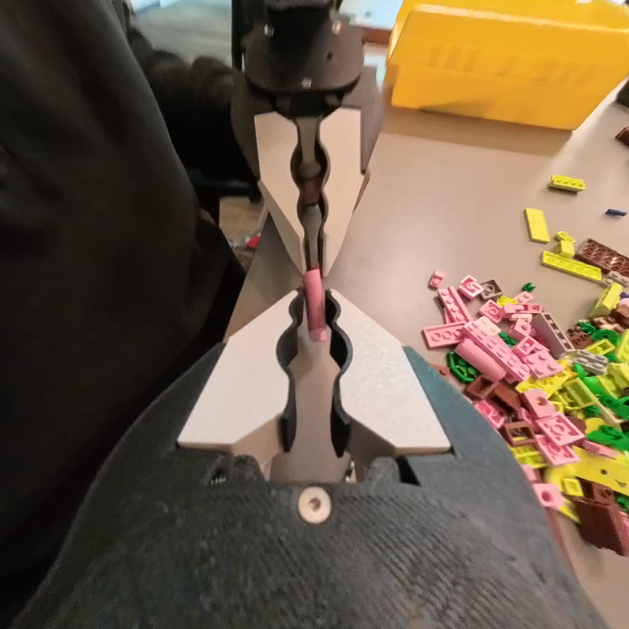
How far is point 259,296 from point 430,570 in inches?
7.76

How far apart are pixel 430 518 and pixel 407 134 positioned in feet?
1.448

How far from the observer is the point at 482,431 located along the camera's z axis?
67 millimetres

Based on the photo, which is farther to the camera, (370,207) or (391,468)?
(370,207)

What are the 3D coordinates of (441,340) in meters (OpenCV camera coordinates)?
(0.094, 0.019, 0.202)

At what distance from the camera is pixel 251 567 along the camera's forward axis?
43mm

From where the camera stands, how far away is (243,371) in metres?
0.083

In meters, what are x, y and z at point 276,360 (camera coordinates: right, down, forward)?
(-0.012, 0.015, 0.088)

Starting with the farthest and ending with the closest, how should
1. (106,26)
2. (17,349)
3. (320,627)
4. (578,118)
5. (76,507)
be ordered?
1. (578,118)
2. (106,26)
3. (76,507)
4. (17,349)
5. (320,627)

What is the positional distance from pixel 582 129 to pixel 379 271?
1.434 ft

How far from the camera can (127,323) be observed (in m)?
0.152

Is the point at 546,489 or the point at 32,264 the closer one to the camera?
the point at 32,264

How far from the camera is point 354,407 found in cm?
7.2

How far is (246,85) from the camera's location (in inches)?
6.58

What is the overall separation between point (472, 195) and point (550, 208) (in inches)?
3.28

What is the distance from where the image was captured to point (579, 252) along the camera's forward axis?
256mm

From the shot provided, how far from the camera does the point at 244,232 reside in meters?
1.307

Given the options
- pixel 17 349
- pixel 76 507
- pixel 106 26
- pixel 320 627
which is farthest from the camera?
pixel 106 26

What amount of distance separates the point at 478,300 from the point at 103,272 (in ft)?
0.864

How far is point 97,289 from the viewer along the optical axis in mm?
144

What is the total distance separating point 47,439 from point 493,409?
0.236m

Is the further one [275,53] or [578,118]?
[578,118]

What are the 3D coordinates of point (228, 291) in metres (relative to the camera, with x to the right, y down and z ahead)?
(-0.071, -0.019, 0.227)
